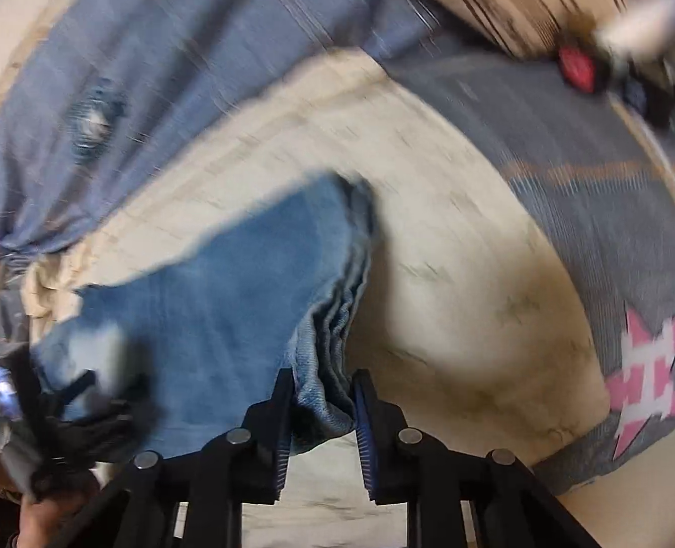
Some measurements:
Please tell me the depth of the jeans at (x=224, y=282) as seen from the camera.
21.1 cm
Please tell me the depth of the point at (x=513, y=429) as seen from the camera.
12.3 cm
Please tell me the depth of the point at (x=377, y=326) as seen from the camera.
17.2 cm
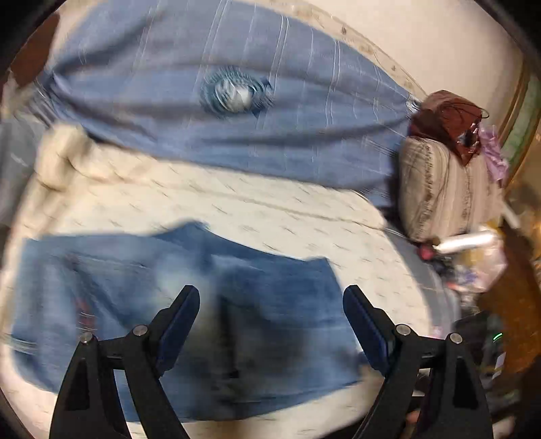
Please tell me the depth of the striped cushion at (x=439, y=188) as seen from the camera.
42.0 cm
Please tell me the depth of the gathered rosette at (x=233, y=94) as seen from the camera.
35.5 cm
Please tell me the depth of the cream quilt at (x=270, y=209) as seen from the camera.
37.8 cm
